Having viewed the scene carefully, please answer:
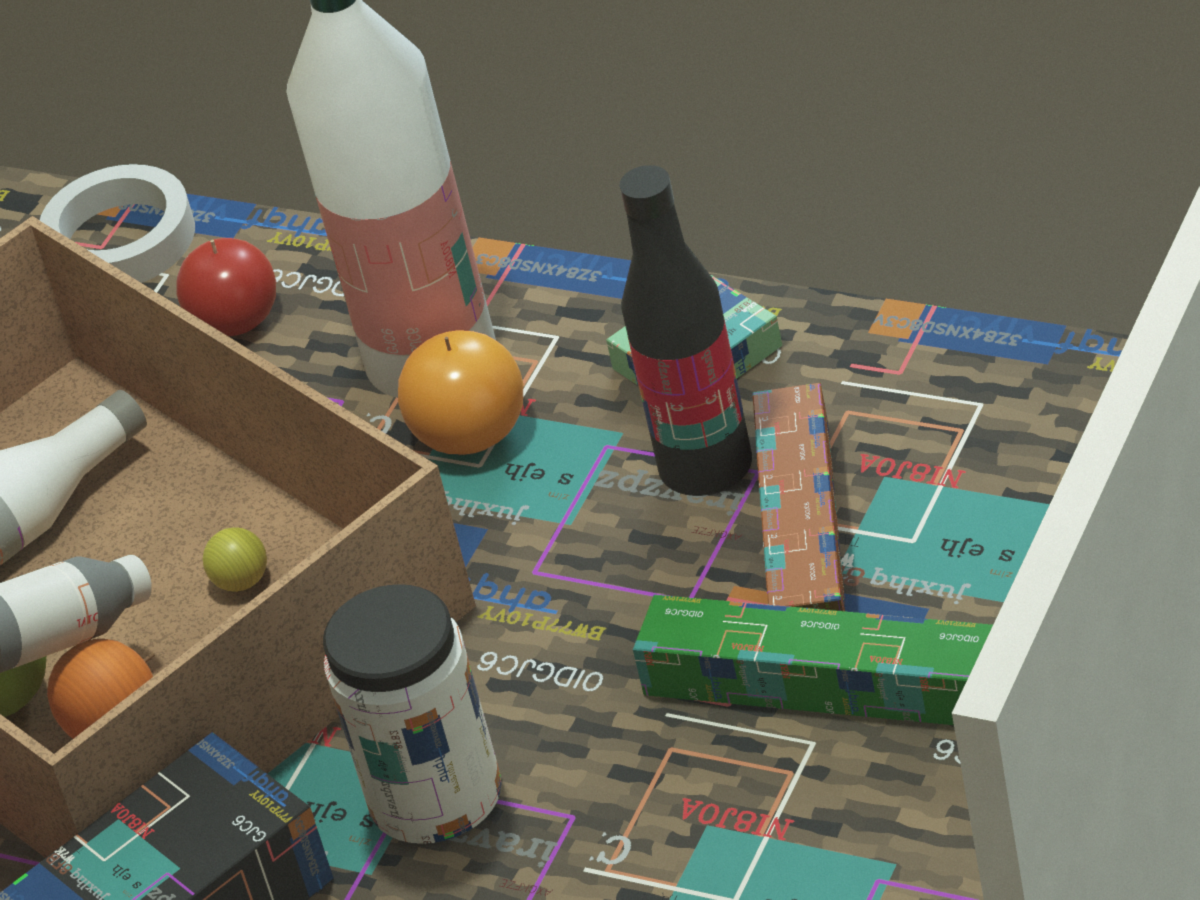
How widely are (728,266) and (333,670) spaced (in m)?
1.834

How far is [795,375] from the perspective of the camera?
106.78 inches

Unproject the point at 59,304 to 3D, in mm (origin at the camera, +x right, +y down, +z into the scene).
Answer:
(-357, -96, 2810)

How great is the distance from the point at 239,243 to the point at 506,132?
1.601 m

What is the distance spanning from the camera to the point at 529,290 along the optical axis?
2.818 m

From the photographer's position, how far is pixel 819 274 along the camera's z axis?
13.619 feet

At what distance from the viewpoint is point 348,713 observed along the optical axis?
7.898ft

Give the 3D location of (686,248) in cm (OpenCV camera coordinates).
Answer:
(5.2, -12.1, 254.7)

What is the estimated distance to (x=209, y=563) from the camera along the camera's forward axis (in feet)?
8.630

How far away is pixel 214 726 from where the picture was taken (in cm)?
248.6

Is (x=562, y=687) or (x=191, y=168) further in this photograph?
(x=191, y=168)

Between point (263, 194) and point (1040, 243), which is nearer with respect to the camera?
point (1040, 243)

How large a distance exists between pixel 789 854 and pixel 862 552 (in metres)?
0.242

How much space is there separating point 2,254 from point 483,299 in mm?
314

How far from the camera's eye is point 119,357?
2.787m

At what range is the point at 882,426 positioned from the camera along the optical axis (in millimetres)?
2664

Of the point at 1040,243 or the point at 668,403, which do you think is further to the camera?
the point at 1040,243
